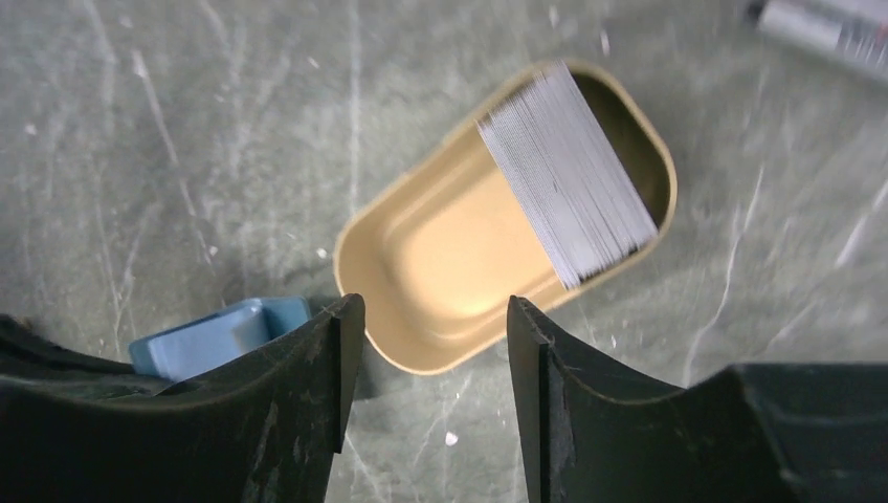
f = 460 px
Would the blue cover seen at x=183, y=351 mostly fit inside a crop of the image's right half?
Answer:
no
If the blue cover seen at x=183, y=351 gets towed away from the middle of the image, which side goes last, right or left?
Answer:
right
